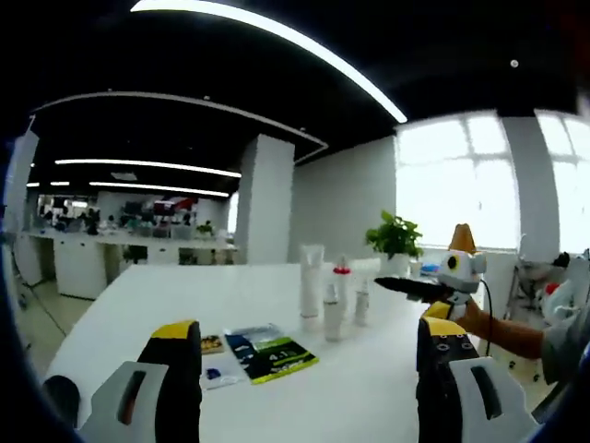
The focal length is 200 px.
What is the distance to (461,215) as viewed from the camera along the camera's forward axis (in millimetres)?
1815

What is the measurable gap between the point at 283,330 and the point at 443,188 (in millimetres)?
2559

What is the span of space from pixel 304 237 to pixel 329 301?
11.885 ft

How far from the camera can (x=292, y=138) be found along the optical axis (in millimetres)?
3195

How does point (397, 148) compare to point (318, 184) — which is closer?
point (397, 148)

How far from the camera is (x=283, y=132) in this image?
9.733ft

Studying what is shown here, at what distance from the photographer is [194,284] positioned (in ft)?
2.044

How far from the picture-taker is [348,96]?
2.099 m

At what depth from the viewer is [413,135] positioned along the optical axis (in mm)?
2299

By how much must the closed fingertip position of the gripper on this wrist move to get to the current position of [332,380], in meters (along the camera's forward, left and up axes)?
(0.099, -0.043, -0.163)

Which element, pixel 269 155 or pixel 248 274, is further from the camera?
pixel 269 155

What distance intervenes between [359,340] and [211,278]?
2.105 ft

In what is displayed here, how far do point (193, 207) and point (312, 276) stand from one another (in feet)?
16.961

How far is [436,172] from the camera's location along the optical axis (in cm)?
207.1

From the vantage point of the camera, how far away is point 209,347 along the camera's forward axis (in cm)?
27.0

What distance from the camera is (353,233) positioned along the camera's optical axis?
9.997 ft

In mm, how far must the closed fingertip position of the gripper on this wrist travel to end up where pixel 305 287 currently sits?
278

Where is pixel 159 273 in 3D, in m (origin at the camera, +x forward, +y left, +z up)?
(0.663, 0.630, -0.173)

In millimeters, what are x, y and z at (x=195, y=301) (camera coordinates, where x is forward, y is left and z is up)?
(472, 309, -192)

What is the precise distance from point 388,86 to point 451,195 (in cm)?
157.0

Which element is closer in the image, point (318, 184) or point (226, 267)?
point (226, 267)

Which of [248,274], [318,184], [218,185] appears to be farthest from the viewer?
[218,185]

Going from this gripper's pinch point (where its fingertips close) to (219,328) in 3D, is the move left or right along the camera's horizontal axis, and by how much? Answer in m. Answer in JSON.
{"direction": "left", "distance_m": 0.176}

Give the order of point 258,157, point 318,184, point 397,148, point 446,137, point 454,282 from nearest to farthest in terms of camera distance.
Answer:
point 454,282 < point 446,137 < point 397,148 < point 258,157 < point 318,184

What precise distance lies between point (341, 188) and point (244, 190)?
164.2 centimetres

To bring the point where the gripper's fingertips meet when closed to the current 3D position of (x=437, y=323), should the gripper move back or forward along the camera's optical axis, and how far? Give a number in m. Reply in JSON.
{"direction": "back", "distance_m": 0.044}

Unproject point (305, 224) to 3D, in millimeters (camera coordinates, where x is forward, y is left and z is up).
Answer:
(3983, -17, 179)
